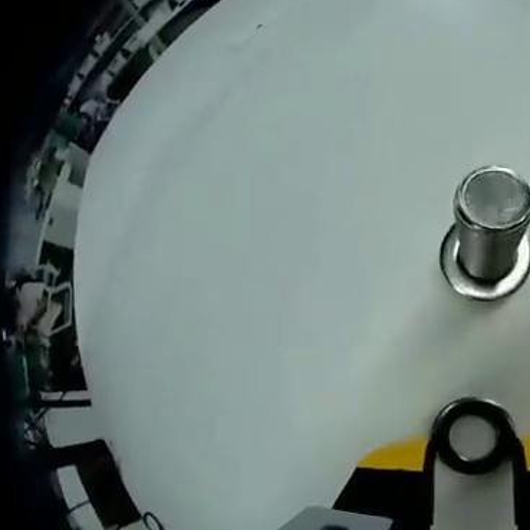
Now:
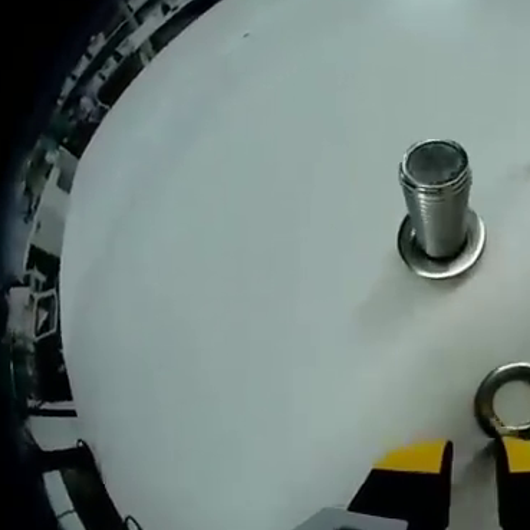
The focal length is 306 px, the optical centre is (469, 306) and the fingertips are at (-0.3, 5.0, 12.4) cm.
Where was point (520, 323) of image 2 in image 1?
out of view
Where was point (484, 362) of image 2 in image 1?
[525, 380]
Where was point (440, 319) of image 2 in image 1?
[483, 339]
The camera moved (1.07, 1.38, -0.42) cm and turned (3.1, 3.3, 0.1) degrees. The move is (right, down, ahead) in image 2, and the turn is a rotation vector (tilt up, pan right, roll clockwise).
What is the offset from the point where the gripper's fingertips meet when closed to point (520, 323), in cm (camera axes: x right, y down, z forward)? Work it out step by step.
In image 1: out of view, so can't triangulate
Depth ≈ 13.3 cm
Right of the camera = (x - centre x) · depth / focal length = (520 - 469) · 13.3 / 306 = 2.2 cm
Down from the camera = (y - centre y) · depth / focal length = (323 - 306) · 13.3 / 306 = 0.7 cm
Offset = (right, down, depth) - fingertips = (2.2, 0.7, 13.3) - (-0.3, 5.0, 12.4) = (2.5, -4.3, 0.9) cm
Between the fingers? no
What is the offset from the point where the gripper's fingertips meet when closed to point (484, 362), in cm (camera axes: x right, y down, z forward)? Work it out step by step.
In image 1: (525, 380)
Lens distortion: small
With the camera's turn undone = (525, 380) rotated by (-3.1, -3.3, -0.1) degrees = (508, 397)
Shift in y = 397 - 362 = 35 px
Pixels from centre = 397 - 306 = 91 px
Depth = (focal length · move down - pixels from centre · move ahead) / shift = (306 · 1.38 - 91 · (-0.42)) / 35 = (422.28 - (-38.22)) / 35 = 460.5 / 35 = 13.2 cm
Right of the camera = (x - centre x) · depth / focal length = (484 - 469) · 13.2 / 306 = 0.6 cm
Down from the camera = (y - centre y) · depth / focal length = (362 - 306) · 13.2 / 306 = 2.4 cm
Offset = (right, down, depth) - fingertips = (0.6, 2.4, 13.2) - (-0.3, 5.0, 12.4) = (0.9, -2.6, 0.8) cm
Between the fingers? no
